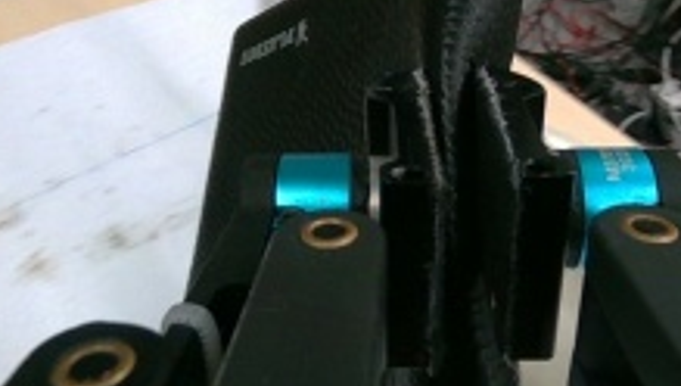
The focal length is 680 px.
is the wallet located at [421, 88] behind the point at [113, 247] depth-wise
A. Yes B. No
B. No
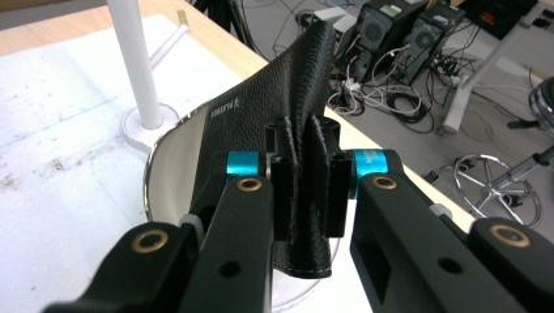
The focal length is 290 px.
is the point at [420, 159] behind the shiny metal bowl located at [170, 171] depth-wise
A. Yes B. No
A. Yes
